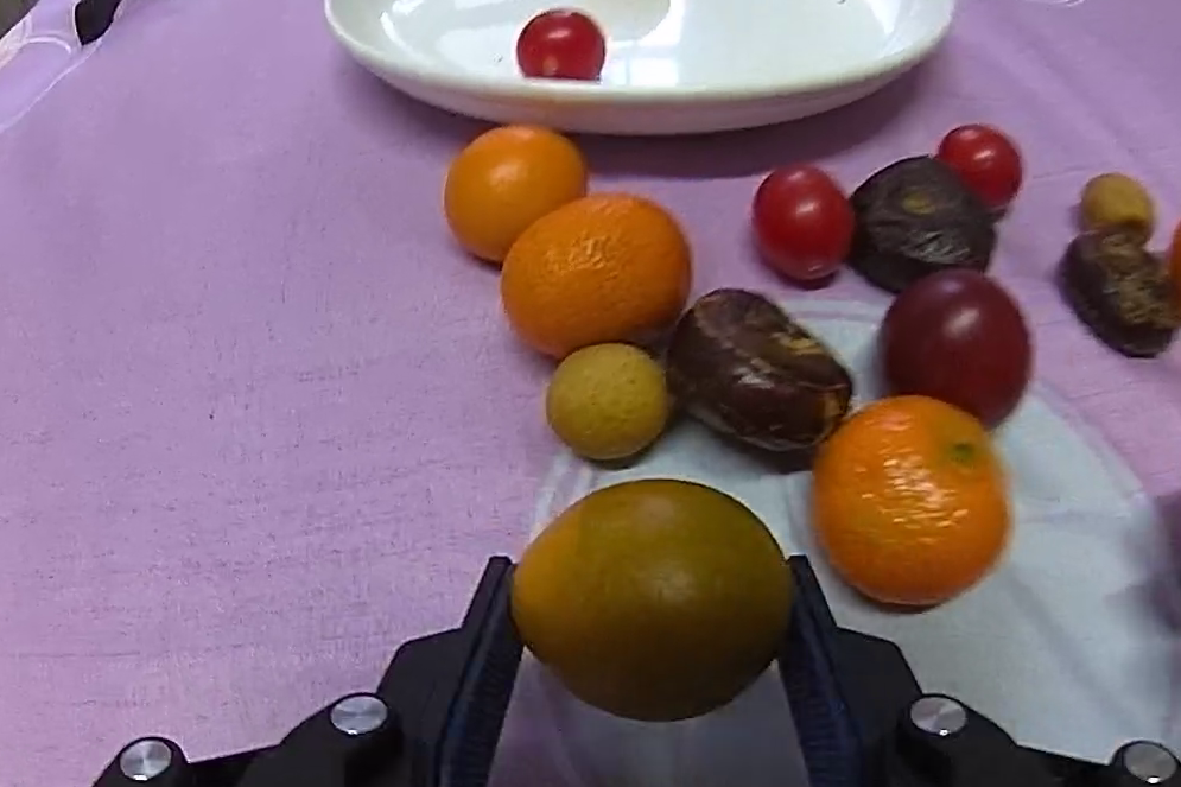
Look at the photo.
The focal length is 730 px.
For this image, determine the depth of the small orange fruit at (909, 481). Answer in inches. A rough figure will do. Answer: 5 inches
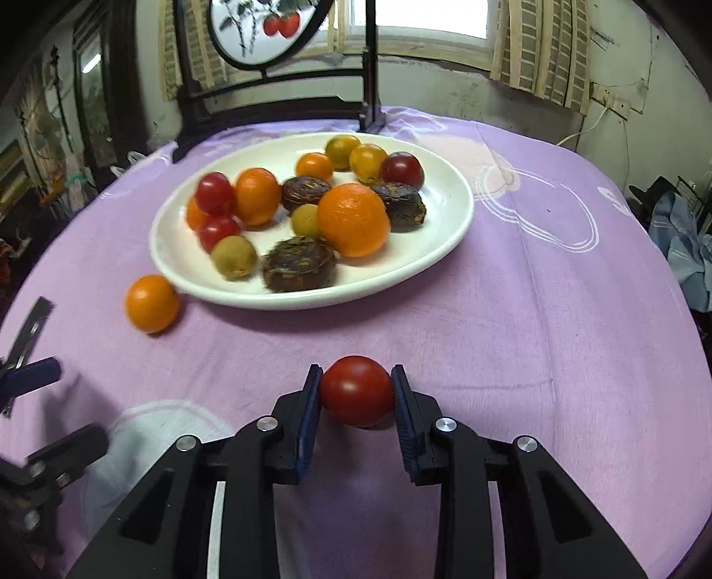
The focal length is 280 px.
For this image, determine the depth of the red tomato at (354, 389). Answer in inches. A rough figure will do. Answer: 4 inches
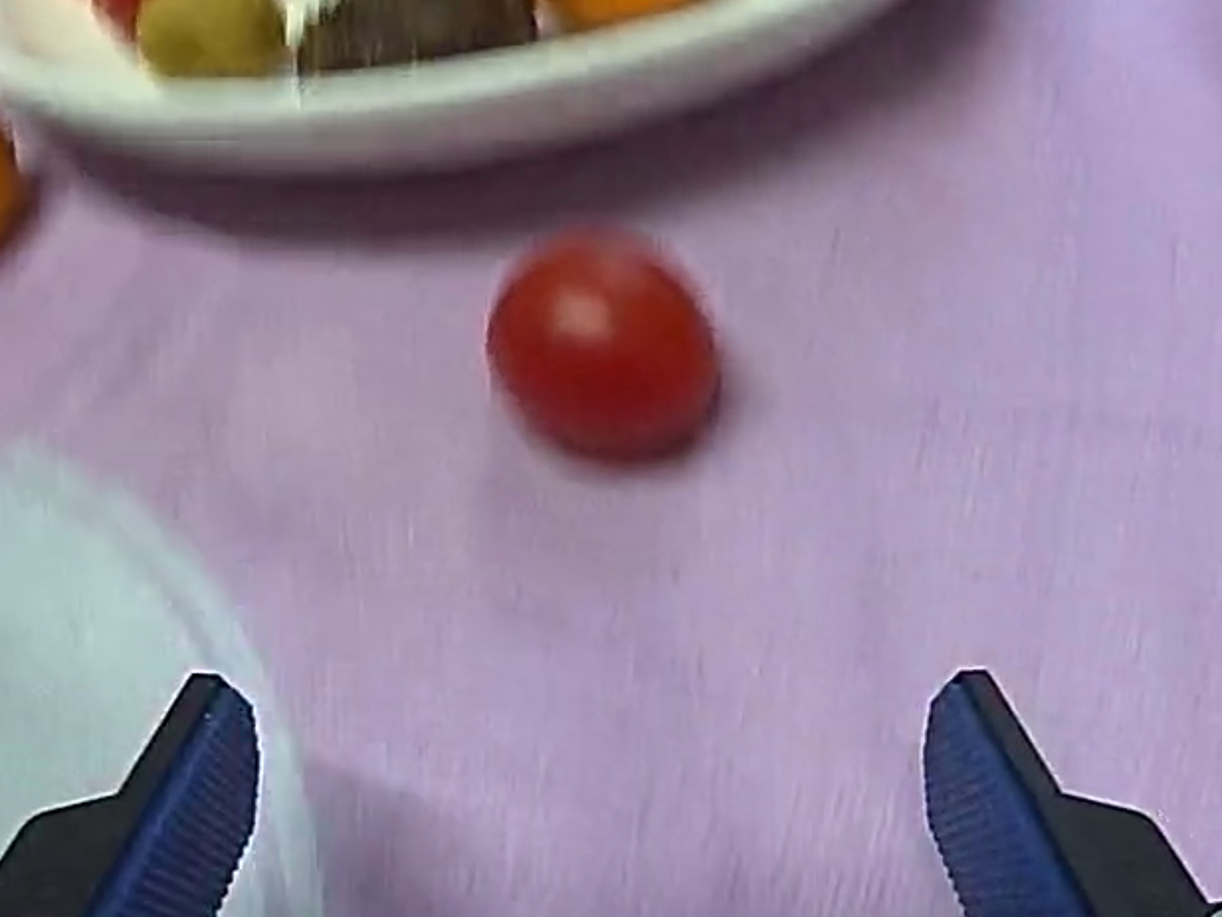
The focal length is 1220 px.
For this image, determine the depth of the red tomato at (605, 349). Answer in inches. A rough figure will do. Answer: 6 inches
